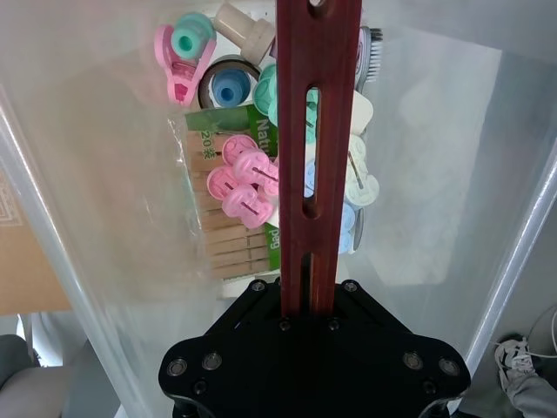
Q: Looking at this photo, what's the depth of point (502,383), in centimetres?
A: Approximately 136.3 centimetres
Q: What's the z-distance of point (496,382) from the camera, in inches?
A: Approximately 54.6 inches
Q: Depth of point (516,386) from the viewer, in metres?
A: Approximately 1.286 metres
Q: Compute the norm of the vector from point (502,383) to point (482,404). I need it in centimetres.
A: Approximately 14.9 centimetres
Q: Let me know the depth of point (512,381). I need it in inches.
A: Approximately 51.7 inches
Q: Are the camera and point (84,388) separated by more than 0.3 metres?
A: Yep
